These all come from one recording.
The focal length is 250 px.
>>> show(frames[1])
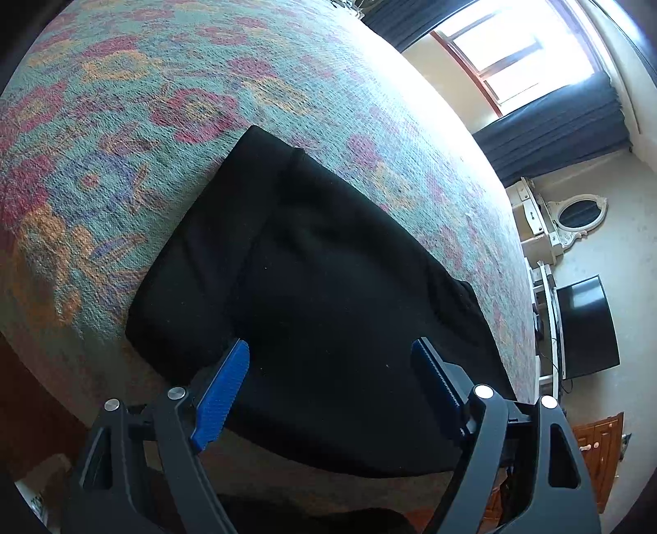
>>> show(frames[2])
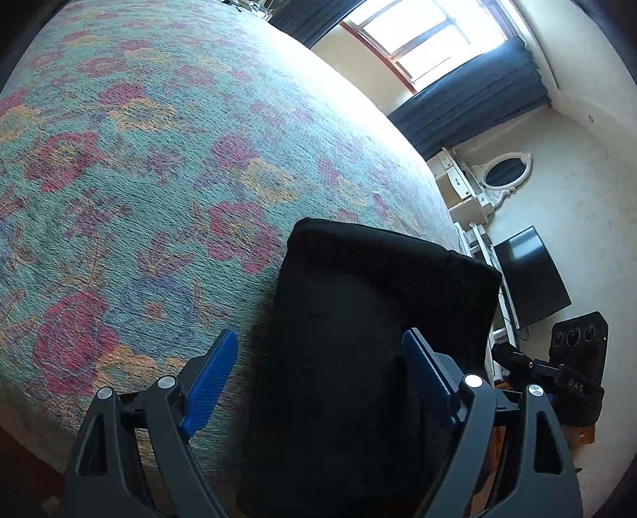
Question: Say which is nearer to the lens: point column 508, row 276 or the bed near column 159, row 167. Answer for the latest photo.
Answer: bed near column 159, row 167

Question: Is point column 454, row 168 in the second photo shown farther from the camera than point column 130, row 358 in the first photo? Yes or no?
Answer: yes

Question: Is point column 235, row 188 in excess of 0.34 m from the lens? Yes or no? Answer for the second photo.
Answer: no

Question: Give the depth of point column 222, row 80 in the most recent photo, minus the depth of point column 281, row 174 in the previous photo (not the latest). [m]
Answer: 0.124

